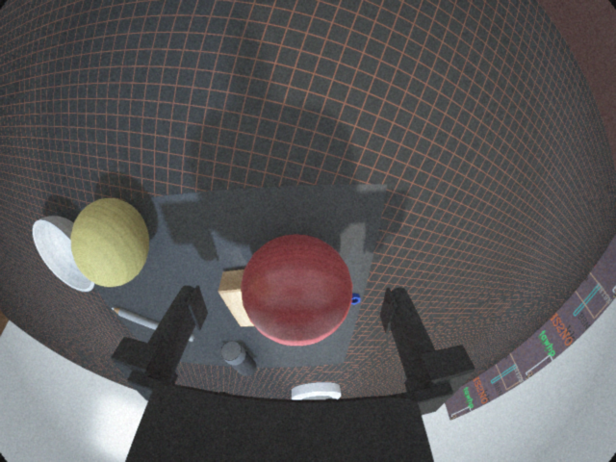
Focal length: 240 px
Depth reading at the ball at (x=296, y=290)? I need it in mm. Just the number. 106
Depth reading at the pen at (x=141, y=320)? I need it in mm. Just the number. 202
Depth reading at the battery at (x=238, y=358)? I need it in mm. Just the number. 220
